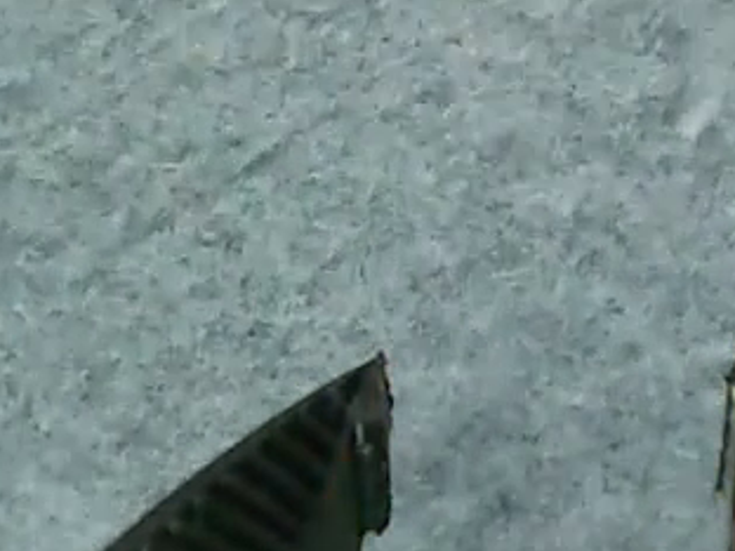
- What's the camera-distance offset of point x=674, y=264 beyond point x=298, y=514?
- about 1.1 in
- Quick one: depth of point x=100, y=279?
- about 5.7 in
- Report the point-to-point distance between point x=298, y=514 and point x=674, y=264.
- about 2.3 in
- Report the point-to-point distance between point x=552, y=168 and point x=632, y=368.
- about 1.1 in
